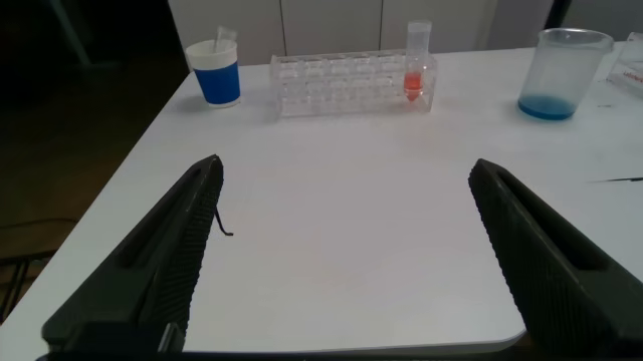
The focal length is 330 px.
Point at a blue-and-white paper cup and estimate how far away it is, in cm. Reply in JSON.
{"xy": [215, 66], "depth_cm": 48.9}
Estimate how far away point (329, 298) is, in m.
0.266
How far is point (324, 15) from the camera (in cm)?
129.7
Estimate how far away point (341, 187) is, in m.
0.370
